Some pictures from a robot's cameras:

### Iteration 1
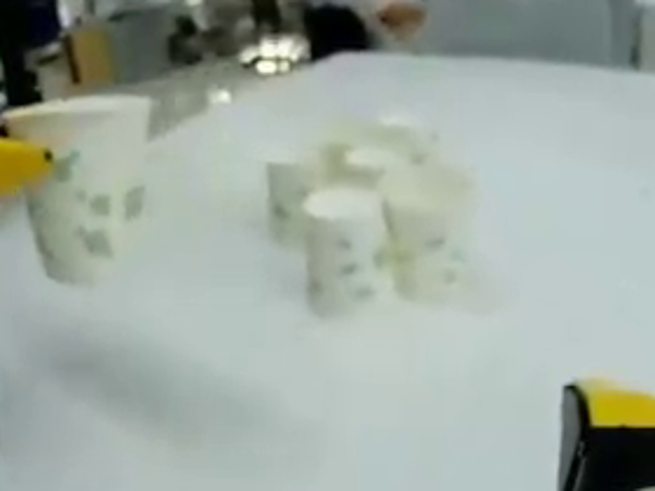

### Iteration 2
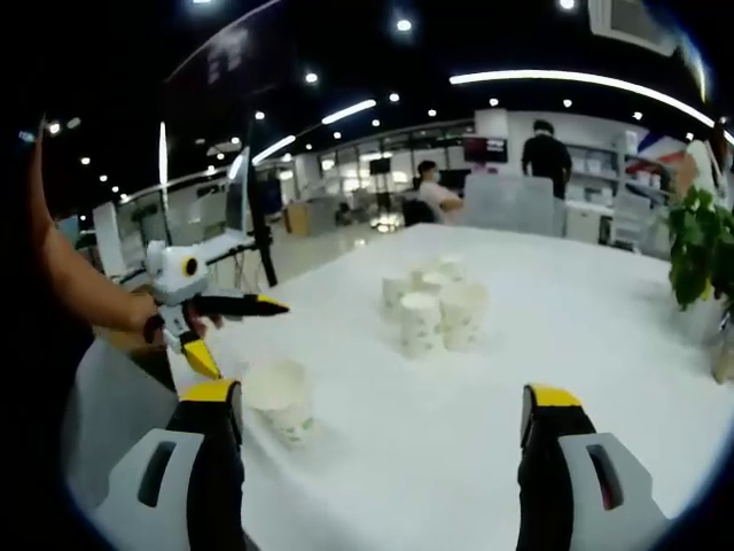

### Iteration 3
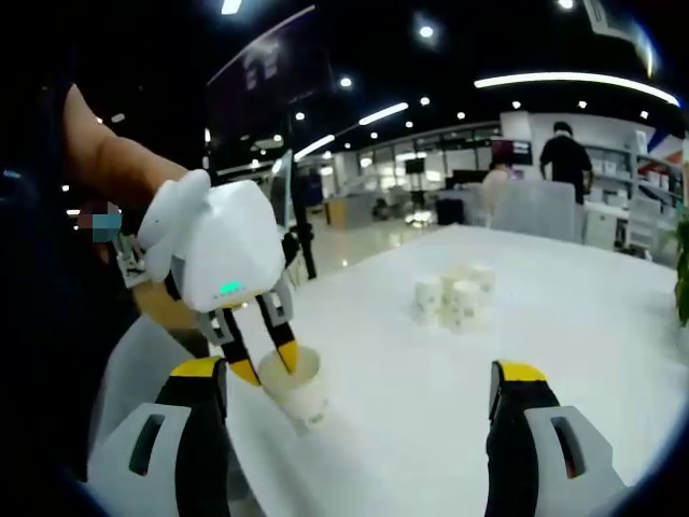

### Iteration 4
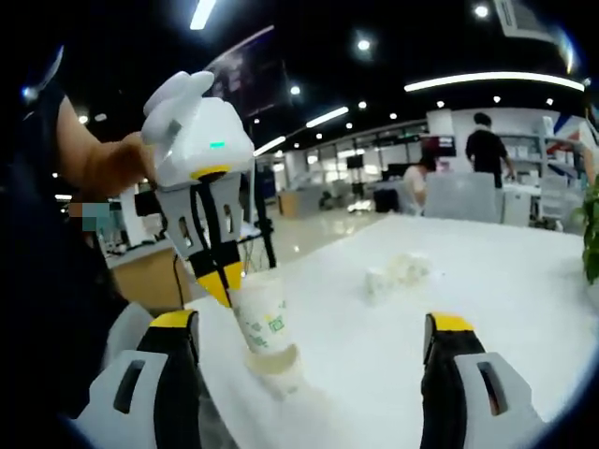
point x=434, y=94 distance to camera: 122.4 inches
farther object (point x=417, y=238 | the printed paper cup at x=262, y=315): Point x=417, y=238
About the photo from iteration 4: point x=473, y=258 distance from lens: 18.6 inches
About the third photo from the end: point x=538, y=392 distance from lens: 3.3 inches
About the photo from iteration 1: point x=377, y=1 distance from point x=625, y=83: 62.4 inches
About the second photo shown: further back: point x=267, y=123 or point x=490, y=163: Point x=267, y=123
